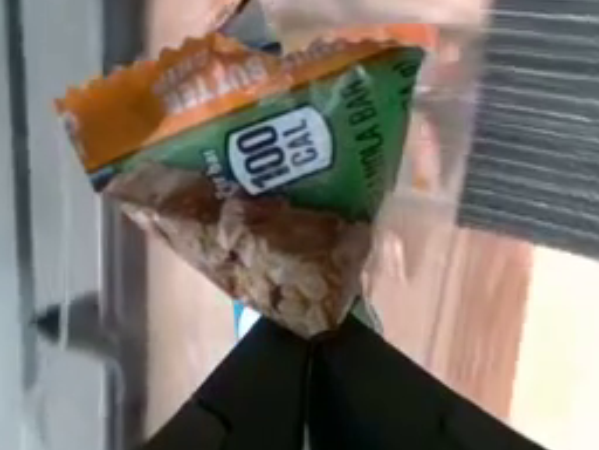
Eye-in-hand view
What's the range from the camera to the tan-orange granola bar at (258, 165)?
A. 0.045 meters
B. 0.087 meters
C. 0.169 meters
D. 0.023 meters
B.
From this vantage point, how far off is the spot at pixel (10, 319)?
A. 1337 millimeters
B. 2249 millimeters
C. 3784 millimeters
B.
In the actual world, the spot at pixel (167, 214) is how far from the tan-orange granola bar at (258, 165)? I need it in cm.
1.2 centimeters
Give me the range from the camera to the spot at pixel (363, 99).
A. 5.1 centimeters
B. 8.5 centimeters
B.
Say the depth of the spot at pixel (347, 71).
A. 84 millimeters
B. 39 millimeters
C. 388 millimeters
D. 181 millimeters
A.
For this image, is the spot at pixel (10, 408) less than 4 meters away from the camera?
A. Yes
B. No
A.
